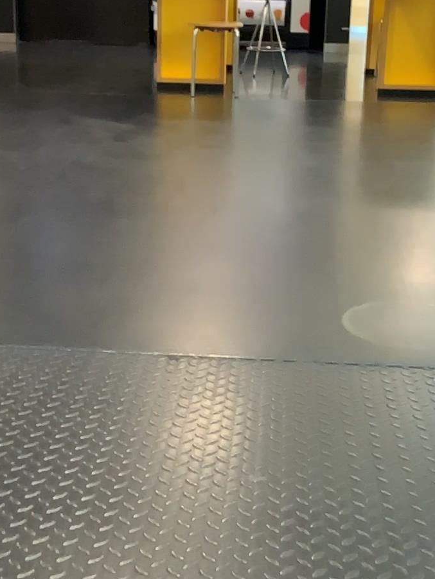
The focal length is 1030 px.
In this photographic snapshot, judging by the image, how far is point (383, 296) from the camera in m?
2.65

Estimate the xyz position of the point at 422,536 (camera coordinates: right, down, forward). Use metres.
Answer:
(0.30, 0.37, 1.55)

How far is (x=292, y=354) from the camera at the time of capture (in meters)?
2.27

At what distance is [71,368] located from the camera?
216 cm

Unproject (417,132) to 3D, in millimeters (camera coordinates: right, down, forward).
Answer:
(969, -759, 4960)

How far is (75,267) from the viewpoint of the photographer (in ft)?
9.31

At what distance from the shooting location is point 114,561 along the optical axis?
1477 mm

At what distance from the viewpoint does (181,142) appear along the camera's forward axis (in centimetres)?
470

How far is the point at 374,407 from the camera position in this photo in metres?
2.01

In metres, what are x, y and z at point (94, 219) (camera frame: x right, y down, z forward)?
(-0.40, -0.23, 3.34)

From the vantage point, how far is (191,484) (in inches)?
66.9

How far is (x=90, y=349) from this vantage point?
7.44ft

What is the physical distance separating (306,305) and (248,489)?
95 cm
